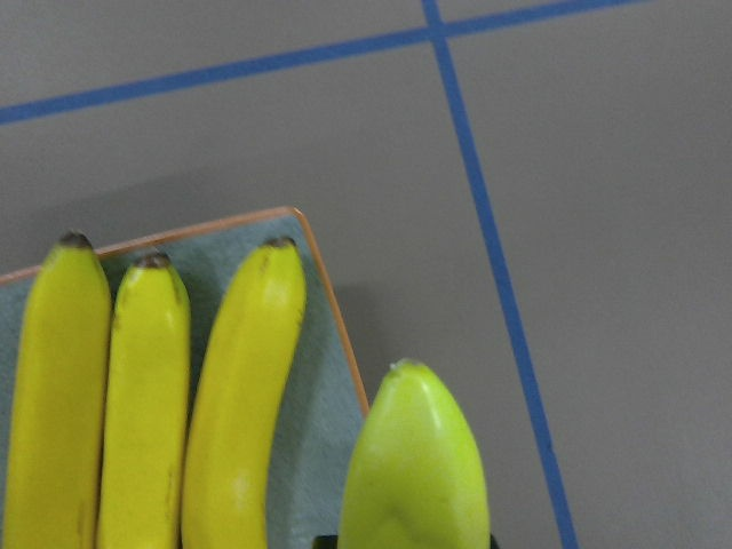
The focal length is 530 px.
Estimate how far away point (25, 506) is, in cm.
22.8
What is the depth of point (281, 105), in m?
0.338
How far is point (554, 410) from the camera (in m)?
0.338
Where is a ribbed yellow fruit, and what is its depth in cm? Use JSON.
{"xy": [145, 418], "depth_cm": 23.6}
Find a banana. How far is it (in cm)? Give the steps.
Position in the image: (52, 488)
Edges: (14, 388), (103, 395)
Size in the image = √((103 − 14)² + (395 − 388)²) = 89 px
Real size ≈ 3.7 cm
Depth = focal length × real size / size in the image = 530 × 3.7 / 89 = 22.0 cm
